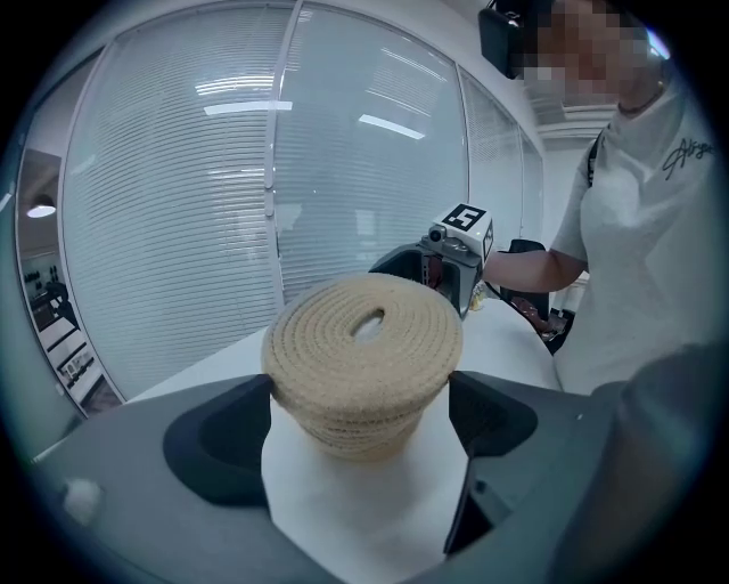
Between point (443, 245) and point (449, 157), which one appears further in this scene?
point (449, 157)

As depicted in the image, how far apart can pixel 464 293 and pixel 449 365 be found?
0.402ft

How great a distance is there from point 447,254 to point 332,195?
53.6cm

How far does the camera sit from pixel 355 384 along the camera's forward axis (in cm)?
9.0

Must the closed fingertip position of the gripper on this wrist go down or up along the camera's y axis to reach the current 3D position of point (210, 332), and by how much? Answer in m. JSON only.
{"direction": "down", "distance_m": 0.112}

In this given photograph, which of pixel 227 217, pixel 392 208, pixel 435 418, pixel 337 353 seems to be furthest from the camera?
pixel 392 208

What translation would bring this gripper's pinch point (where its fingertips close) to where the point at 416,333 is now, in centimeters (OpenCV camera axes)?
(2.7, -2.5, 0.2)

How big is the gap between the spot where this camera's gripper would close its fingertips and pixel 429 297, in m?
0.071

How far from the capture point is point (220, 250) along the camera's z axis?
489mm

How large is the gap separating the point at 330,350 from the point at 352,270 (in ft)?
2.108

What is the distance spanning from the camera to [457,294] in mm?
196

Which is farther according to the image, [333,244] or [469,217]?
[333,244]

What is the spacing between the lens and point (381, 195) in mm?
685

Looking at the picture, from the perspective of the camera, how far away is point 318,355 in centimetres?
10.5

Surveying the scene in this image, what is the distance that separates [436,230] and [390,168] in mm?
613

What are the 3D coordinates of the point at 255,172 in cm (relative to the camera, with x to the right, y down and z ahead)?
(-37.7, -40.8, 46.1)

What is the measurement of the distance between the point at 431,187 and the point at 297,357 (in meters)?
0.971

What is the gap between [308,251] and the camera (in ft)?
2.065

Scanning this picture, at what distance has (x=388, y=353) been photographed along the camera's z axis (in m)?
0.105

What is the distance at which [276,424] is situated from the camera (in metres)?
0.158

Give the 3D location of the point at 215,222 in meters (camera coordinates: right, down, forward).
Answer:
(-0.512, -0.234, 0.455)

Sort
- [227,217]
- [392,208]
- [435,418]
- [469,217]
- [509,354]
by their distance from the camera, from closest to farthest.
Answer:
1. [435,418]
2. [469,217]
3. [509,354]
4. [227,217]
5. [392,208]

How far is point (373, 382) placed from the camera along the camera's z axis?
0.091 m

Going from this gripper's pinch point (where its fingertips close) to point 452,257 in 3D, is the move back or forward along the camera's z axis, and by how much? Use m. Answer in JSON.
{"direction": "forward", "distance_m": 0.127}

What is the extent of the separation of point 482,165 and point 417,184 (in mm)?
692

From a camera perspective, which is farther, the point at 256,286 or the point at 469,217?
the point at 256,286

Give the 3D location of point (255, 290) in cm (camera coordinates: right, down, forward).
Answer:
(-41.3, -0.4, 58.4)
